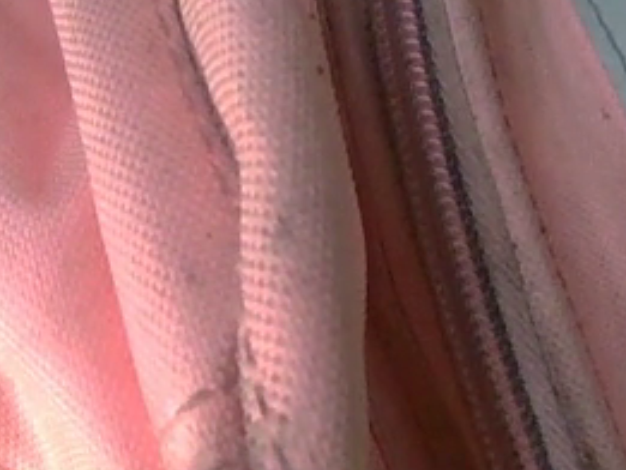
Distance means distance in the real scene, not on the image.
The Euclidean distance from point (x=97, y=432) to point (x=418, y=464) measures 2 inches.
Looking through the camera, point (x=15, y=428) is about 3 inches away.
In the real scene, point (x=620, y=80) and point (x=15, y=428) are separated by 3 inches, point to point.
The distance from point (x=392, y=384) to point (x=579, y=8) is 2 inches.
Checking point (x=418, y=464) against point (x=97, y=432), the farther from the camera turns out to be point (x=418, y=464).
